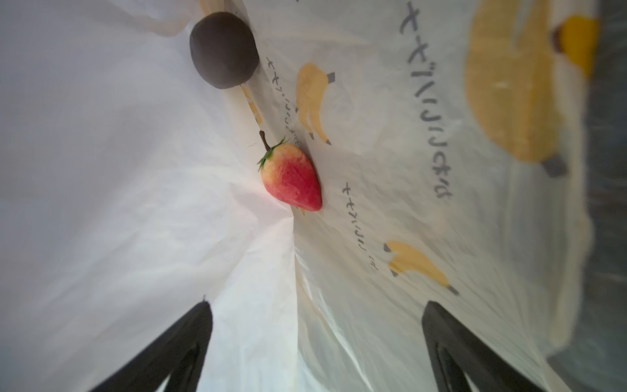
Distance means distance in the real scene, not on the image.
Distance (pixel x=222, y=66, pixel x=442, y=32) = 7.7 inches.
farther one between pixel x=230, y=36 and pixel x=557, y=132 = Pixel x=230, y=36.
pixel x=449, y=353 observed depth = 3.0 inches.
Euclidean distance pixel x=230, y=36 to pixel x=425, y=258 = 9.3 inches.
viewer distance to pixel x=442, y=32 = 3.3 inches.
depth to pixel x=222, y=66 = 8.3 inches.
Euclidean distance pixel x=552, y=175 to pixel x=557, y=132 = 0.6 inches.
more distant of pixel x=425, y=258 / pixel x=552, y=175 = Pixel x=425, y=258.
